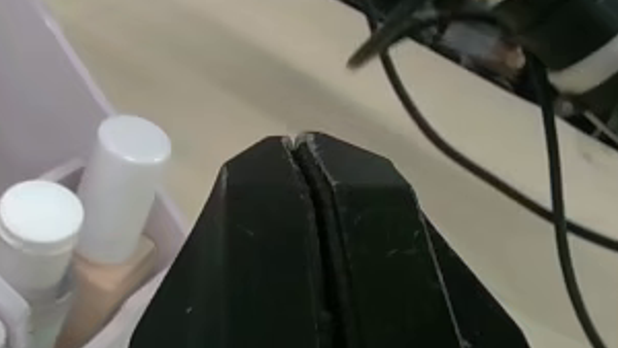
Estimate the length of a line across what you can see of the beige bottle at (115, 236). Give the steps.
Physical size ≈ 7.3 cm
Opposite edges: (102, 328), (133, 118)
Size in pixels = √((133 - 102)² + (328 - 118)²) = 212 px
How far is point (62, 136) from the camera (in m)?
0.307
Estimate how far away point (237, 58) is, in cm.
60.0
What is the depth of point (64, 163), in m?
0.308
